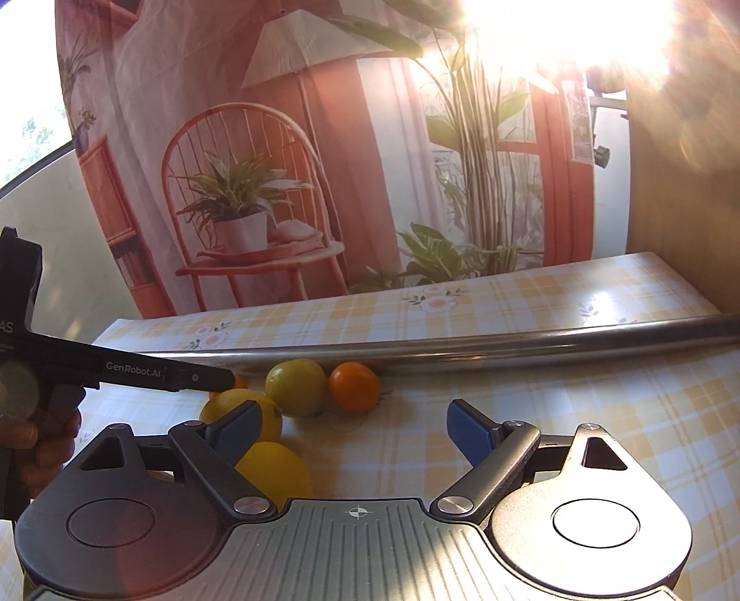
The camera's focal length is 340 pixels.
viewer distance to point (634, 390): 18.7cm.
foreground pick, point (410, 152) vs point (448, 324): Point (448, 324).
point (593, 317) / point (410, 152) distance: 41.7cm.
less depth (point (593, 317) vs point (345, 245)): Point (593, 317).
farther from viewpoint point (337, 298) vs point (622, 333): Point (337, 298).
